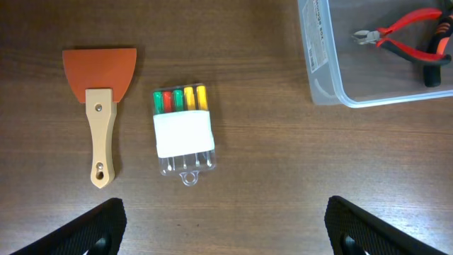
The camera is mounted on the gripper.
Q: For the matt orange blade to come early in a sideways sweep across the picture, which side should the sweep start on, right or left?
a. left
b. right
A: a
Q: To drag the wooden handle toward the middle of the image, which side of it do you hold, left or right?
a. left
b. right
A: b
